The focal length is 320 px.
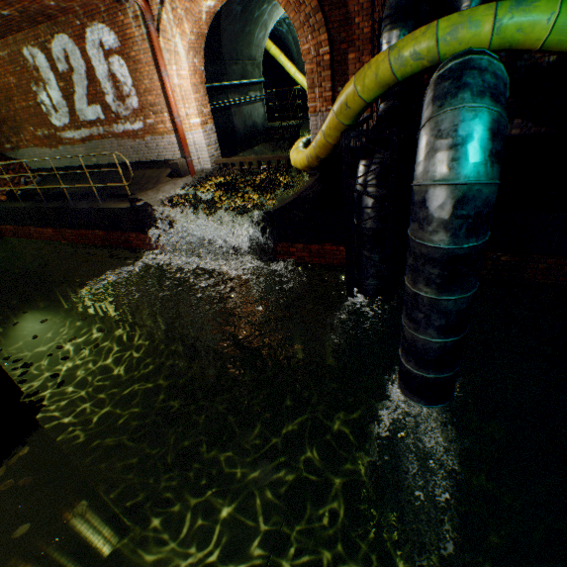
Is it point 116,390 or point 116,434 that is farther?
point 116,390

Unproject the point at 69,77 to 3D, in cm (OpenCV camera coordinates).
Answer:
(-642, -618, 970)

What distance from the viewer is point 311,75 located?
7.07m

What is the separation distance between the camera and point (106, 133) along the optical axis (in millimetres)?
10242

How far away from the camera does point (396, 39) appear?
5.13 m

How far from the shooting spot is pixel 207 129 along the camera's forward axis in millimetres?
9086

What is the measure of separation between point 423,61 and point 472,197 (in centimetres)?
214

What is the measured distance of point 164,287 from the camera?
9540mm

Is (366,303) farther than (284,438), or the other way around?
(284,438)

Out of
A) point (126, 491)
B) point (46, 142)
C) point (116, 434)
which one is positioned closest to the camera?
point (126, 491)

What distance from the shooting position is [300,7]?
20.9 feet

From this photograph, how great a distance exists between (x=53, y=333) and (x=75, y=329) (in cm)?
97

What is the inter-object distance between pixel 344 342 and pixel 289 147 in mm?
8238

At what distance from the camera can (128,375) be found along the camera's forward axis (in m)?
10.2

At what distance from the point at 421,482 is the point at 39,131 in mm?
15193

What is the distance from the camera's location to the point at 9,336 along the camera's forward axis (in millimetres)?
12147

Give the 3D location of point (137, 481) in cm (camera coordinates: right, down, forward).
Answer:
(-320, 432, 688)

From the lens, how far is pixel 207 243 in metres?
8.14

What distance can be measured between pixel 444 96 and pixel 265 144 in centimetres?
1122

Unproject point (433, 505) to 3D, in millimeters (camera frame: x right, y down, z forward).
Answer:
(2907, 4282, 6012)

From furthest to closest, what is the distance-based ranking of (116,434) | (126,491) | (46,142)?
1. (46,142)
2. (116,434)
3. (126,491)

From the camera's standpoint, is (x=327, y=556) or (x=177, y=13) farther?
(x=177, y=13)

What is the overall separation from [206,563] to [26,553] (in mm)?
2894
